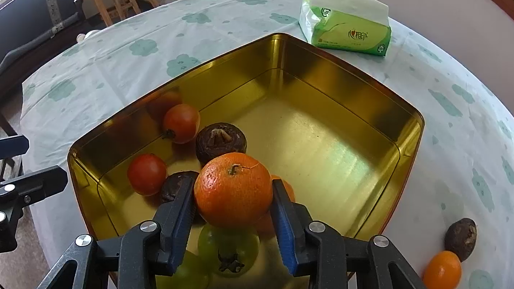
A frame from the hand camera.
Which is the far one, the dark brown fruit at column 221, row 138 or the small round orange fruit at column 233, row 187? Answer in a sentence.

For the dark brown fruit at column 221, row 138 versus the small round orange fruit at column 233, row 187, the deeper object is the dark brown fruit.

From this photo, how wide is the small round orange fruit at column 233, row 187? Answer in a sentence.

For the small round orange fruit at column 233, row 187, the width is 0.038 metres.

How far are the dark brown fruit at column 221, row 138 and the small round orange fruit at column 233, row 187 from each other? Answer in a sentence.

The real-world distance between the dark brown fruit at column 221, row 138 and the small round orange fruit at column 233, row 187 is approximately 0.070 metres.

